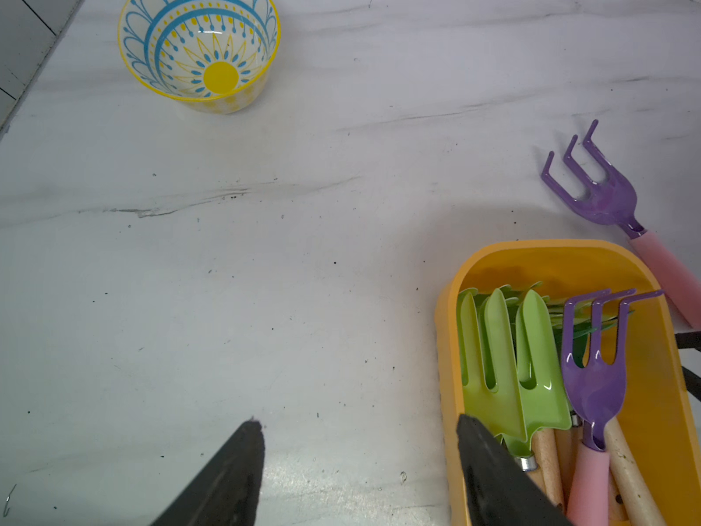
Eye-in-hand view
- the depth at the spot at (311, 352)?
- 246 mm from the camera.
- So which is further, the spot at (582, 371) or the spot at (68, 130)?
- The farther one is the spot at (68, 130).
- How much more distant than the spot at (60, 444) is the spot at (515, 114)?
- Close to 83 mm.
- Work out how far the spot at (197, 159) is from the camera's viewpoint.
- I'd say 263 mm.
- Depth of the spot at (200, 272) from the viewer?
- Looks like 249 mm.
- Checking: how far is the spot at (515, 114) from the spot at (68, 130)?
- approx 422 mm
- need distance the spot at (197, 159) to the spot at (311, 352)
- It's about 190 mm.
